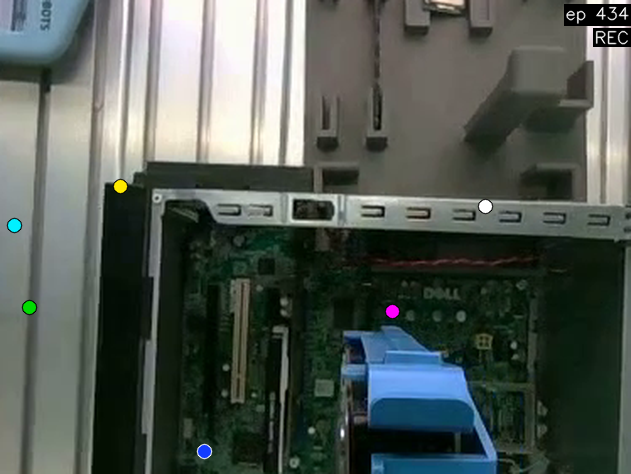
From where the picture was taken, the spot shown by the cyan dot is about 50.8cm away.
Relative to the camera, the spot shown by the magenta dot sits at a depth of 47.2cm.
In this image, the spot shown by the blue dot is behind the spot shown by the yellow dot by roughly 14.3cm.
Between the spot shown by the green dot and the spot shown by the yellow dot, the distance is 22.6cm.
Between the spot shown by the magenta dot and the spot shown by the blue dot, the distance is 16.4cm.
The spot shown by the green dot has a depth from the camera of 50.2cm.
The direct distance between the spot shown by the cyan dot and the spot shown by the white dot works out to 35.8cm.
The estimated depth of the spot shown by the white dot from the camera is 31.8cm.
